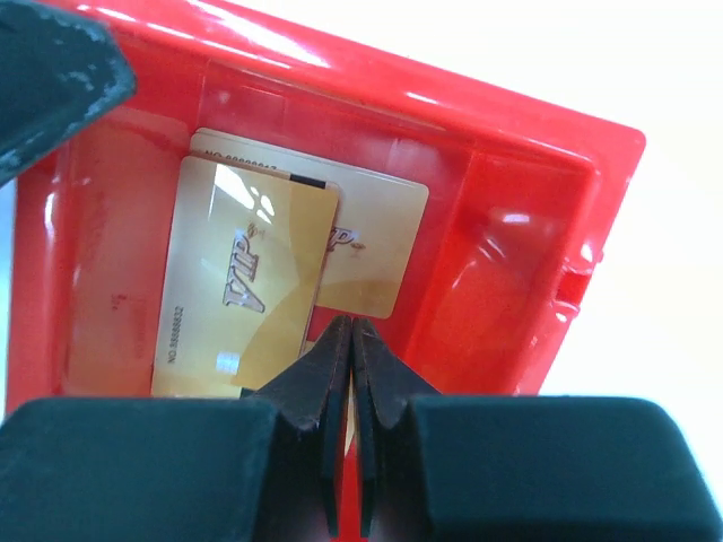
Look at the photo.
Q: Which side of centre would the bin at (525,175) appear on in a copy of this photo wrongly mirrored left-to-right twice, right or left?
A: right
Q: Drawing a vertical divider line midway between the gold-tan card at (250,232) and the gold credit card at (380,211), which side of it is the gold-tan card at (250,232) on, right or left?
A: left
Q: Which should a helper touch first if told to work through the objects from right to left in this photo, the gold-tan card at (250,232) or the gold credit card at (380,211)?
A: the gold credit card
